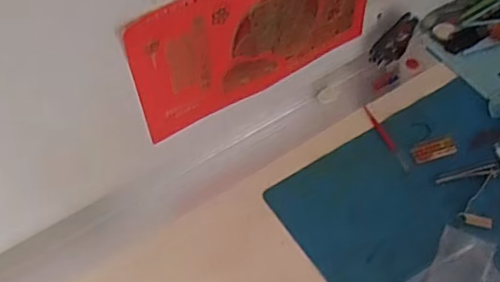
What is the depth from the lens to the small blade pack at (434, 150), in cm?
68.1
